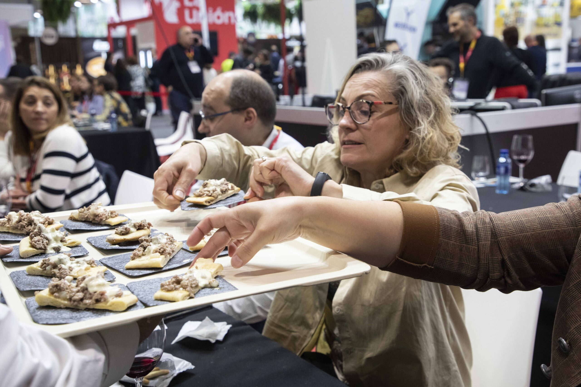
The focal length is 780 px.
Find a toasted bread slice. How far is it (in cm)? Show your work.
Location: (109, 305)
Edges: (34, 298), (135, 303)
Size in the image = sqrt((135 - 34)**2 + (303 - 298)**2) = 101 px
Physical size ~ 10.5 cm
Depth = focal length * physical size / size in the image = 780 * 10.5 / 101 = 81.1 cm
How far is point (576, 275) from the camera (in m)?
0.888
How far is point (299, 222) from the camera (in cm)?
90.7
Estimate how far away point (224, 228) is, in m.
0.917
